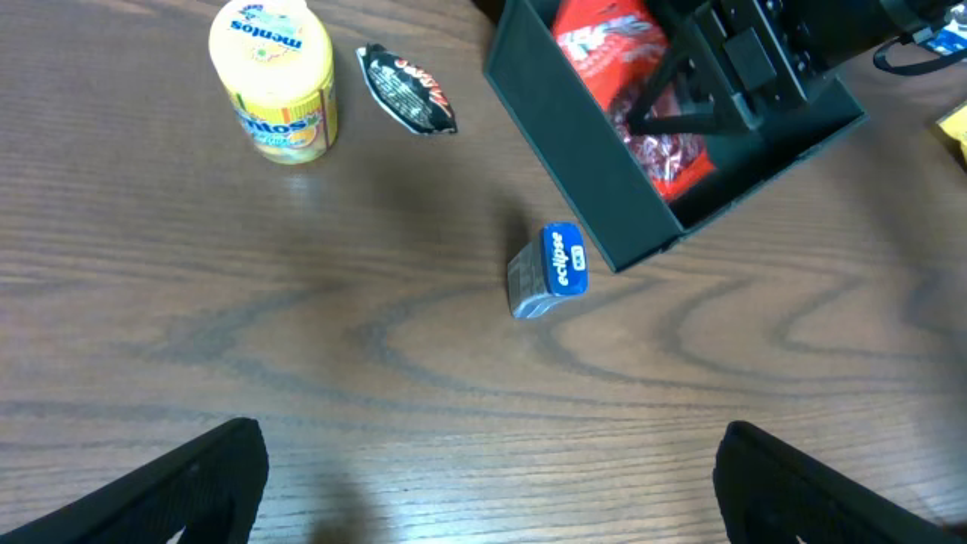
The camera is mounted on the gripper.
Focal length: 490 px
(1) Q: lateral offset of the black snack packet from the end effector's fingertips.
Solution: The horizontal offset in the image from the tool tip to the black snack packet is 2.2 inches to the left.
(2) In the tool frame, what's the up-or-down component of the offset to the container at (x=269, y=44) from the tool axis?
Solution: Viewed through the wrist-mounted camera, the container at (x=269, y=44) is displaced vertically from the gripper's boresight by 2.7 inches up.
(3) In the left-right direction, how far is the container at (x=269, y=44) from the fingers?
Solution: Taken left-right from the claw, the container at (x=269, y=44) is located 4.1 inches to the left.
